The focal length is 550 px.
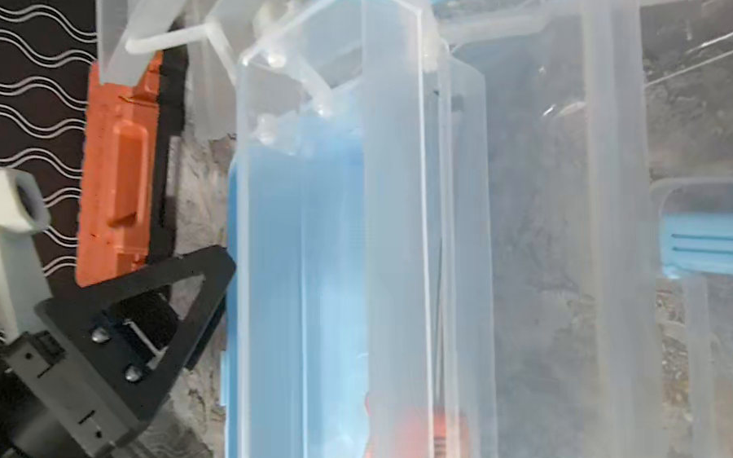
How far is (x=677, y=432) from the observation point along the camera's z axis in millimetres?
198

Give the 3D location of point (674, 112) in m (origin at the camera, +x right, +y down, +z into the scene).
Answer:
(0.122, -0.042, 0.210)

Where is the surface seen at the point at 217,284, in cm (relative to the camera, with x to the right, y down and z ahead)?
(-7.1, 2.6, 27.1)

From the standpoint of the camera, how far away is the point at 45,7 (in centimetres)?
75.4

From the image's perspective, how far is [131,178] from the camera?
0.62m

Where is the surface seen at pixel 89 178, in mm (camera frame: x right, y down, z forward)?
(-338, -55, 706)

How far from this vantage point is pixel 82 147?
30.01 inches

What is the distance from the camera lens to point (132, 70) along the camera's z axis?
14.74 inches

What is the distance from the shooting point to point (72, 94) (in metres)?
0.77

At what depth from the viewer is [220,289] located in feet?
0.89

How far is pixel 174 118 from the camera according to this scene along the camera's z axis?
62.5 centimetres

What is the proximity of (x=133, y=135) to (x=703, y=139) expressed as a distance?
0.57 m

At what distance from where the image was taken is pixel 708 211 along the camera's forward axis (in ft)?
0.65

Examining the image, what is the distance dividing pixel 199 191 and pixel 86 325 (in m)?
0.34
